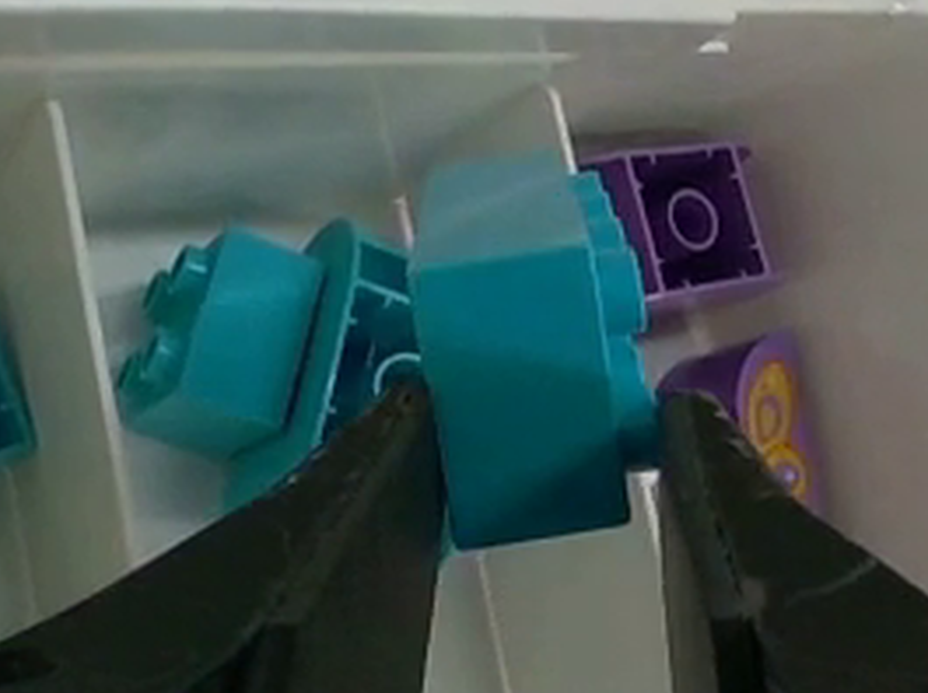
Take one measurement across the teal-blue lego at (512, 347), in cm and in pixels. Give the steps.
Actual span ≈ 2.4 cm
Edges: (423, 362), (644, 325)
Apparent span = √((644 - 423)² + (362 - 325)²) = 224 px
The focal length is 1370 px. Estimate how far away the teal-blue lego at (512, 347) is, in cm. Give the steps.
Distance from the camera = focal length · actual span / apparent span = 1370 · 2.4 / 224 = 14.7 cm
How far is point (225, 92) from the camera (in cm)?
20.6
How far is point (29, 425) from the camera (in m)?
0.21
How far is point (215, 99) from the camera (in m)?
0.21
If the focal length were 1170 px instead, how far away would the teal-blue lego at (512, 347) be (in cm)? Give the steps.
Distance from the camera = focal length · actual span / apparent span = 1170 · 2.4 / 224 = 12.5 cm
